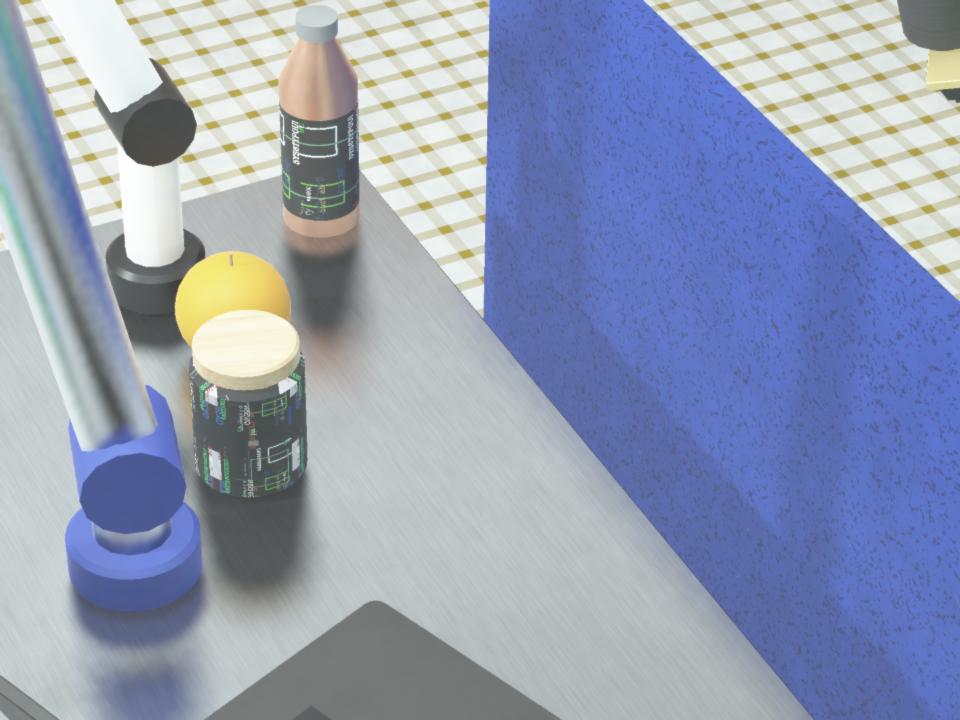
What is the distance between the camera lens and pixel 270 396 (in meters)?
1.781

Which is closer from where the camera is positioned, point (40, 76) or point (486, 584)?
point (40, 76)

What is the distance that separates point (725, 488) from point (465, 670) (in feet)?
1.210

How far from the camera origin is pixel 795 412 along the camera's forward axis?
1.873m

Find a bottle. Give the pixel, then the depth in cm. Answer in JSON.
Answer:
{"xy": [319, 129], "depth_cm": 200.4}

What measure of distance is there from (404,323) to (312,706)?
393 mm

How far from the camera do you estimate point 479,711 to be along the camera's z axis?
1672 millimetres

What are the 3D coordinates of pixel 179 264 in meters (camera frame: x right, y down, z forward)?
(-0.212, -0.067, 1.977)

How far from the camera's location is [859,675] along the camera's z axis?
189.5 centimetres

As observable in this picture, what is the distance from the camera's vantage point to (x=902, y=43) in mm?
3786

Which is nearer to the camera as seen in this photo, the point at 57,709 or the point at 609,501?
the point at 57,709

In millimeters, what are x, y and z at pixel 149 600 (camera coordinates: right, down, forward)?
(-206, 150, 1743)

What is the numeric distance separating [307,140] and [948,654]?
1.945 feet

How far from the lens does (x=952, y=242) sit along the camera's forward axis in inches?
135.07

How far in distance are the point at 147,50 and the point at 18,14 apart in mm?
2256

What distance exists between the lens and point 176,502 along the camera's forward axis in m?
1.707

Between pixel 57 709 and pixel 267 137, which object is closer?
pixel 57 709

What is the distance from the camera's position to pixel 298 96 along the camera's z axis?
6.530ft
